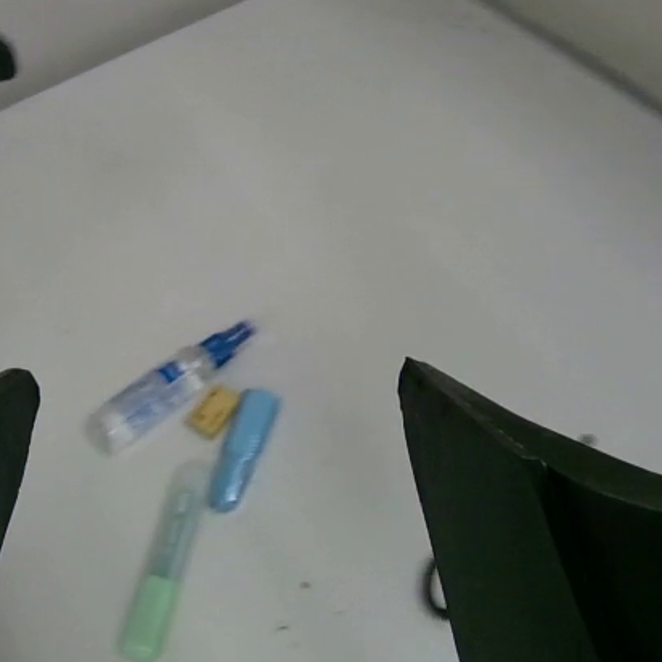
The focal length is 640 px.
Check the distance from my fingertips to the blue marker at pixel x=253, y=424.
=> 28.3 centimetres
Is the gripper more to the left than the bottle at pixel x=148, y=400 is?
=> no
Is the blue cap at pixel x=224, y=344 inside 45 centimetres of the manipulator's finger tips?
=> yes
